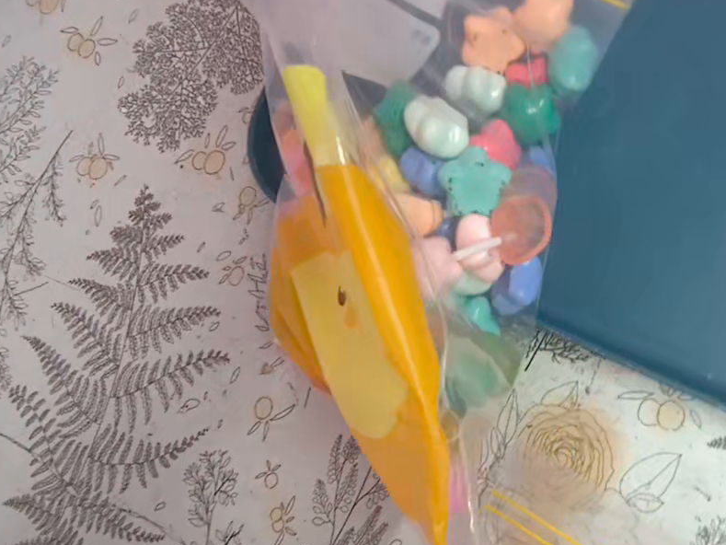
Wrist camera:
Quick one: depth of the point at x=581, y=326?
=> 22.5 centimeters from the camera.
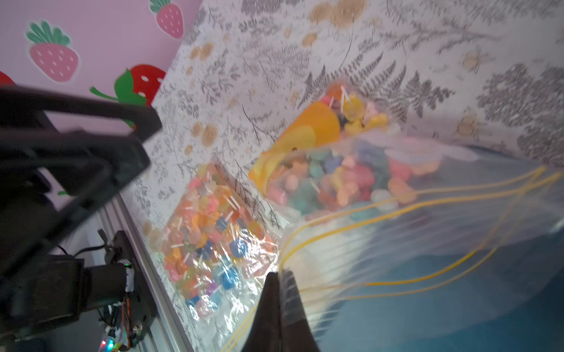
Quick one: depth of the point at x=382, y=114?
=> 19.8 centimeters from the camera.
